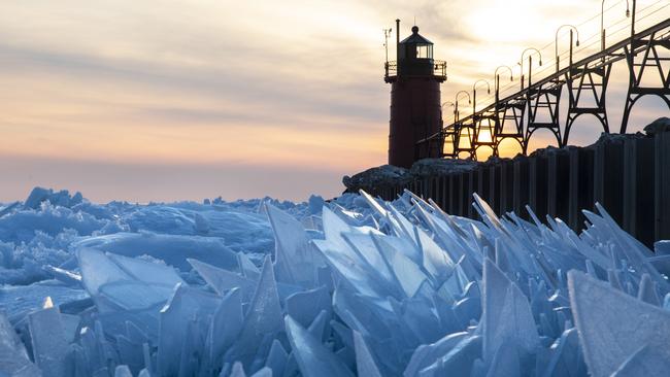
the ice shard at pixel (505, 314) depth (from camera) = 16 ft
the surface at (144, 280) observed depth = 16 ft
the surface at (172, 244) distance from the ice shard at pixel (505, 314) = 5 ft
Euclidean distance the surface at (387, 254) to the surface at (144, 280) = 3 ft
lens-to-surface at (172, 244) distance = 17 ft
